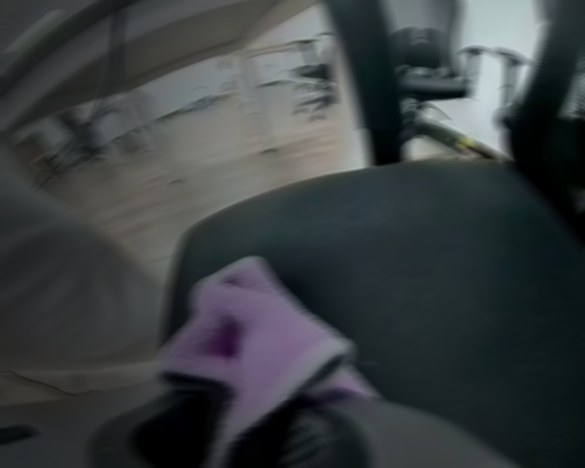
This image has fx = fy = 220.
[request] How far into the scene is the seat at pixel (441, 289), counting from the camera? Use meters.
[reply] 0.13 meters
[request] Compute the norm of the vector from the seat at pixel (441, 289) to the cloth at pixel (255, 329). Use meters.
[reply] 0.13 meters
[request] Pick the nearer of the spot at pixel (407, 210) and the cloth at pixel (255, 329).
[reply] the cloth at pixel (255, 329)
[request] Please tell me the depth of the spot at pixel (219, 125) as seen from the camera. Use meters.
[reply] 2.33 meters
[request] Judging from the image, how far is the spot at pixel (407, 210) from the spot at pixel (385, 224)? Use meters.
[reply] 0.03 meters
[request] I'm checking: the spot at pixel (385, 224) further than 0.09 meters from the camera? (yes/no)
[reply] yes
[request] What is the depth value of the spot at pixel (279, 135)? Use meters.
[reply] 1.75 meters
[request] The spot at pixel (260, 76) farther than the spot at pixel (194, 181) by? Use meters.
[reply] 2.21 meters
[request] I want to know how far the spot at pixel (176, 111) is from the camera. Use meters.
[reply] 3.88 meters
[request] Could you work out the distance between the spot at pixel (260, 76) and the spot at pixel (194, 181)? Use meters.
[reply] 3.35 meters
